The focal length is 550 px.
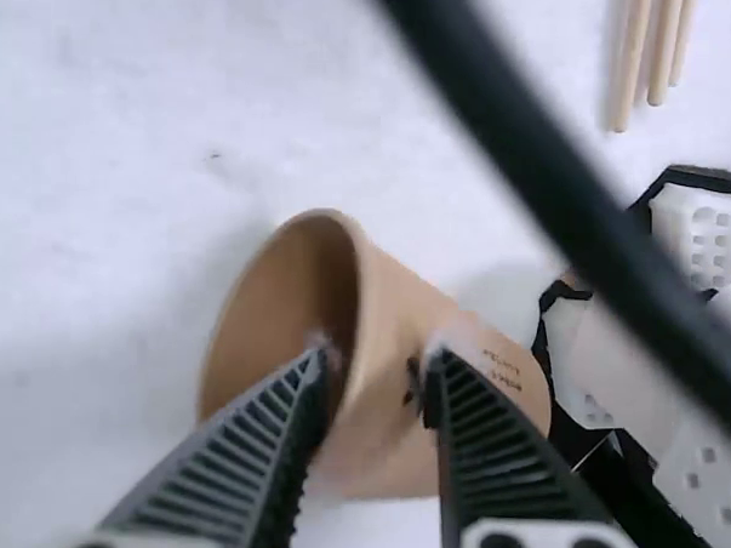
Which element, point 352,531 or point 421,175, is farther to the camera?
point 352,531

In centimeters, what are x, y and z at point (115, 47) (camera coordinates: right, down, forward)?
(-5.8, -5.3, 12.6)

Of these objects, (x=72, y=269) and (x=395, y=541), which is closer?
(x=72, y=269)

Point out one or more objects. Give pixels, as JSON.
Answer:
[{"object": "brown paper cup", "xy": [392, 301]}]

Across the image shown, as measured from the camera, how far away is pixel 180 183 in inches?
5.74

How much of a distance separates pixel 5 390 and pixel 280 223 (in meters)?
0.092

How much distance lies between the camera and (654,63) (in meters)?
0.175

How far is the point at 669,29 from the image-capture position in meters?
0.167

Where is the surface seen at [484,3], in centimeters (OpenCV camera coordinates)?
(3.2, -7.3, 14.9)

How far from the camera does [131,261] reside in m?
0.150

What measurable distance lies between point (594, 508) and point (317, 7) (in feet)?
0.403

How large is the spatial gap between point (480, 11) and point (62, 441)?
0.577 feet

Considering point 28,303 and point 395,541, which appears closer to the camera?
point 28,303

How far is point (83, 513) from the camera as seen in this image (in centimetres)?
18.4

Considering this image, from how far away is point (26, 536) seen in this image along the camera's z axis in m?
0.181

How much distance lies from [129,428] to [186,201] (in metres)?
0.077

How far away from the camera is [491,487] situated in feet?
0.298

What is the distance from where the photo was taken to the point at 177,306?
0.526ft
